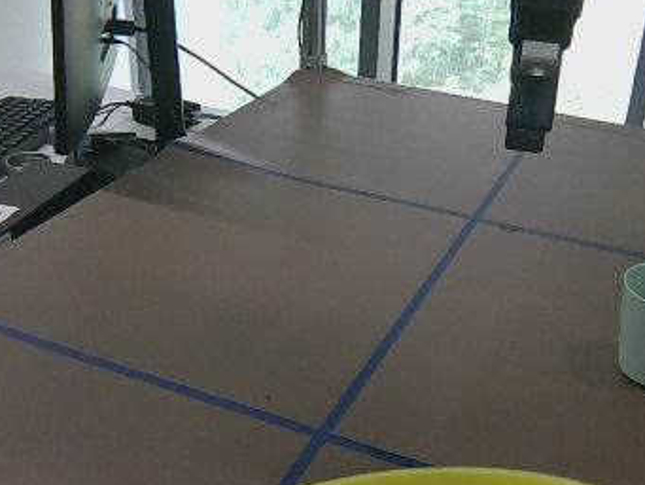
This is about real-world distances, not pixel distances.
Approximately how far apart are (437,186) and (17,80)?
2.845 ft

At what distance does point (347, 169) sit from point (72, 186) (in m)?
0.34

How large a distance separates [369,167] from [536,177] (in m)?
0.21

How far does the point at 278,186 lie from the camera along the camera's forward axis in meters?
1.02

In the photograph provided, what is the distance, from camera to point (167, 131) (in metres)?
1.24

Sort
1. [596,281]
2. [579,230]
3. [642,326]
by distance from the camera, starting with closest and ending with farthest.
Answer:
[642,326]
[596,281]
[579,230]

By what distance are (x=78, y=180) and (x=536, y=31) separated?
822 mm

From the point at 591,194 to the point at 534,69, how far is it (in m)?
0.69

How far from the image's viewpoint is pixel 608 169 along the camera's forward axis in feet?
3.62

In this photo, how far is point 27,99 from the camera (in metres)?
1.44

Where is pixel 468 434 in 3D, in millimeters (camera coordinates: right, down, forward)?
(109, 144, 652)

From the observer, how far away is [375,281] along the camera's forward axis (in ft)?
2.78

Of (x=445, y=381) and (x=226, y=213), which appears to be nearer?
(x=445, y=381)

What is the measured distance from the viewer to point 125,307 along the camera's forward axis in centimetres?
79.5

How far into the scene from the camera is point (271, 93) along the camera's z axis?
51.42 inches

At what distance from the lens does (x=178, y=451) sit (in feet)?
2.07

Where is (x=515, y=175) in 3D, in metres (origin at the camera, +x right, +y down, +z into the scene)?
(0.240, -0.084, 1.081)

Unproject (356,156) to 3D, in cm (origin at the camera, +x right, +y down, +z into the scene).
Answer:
(4.3, -10.9, 111.2)

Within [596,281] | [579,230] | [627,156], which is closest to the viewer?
[596,281]

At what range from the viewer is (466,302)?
81.6 centimetres

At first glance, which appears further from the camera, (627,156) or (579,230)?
(627,156)

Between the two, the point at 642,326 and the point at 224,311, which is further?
the point at 224,311

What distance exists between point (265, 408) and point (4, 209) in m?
0.50
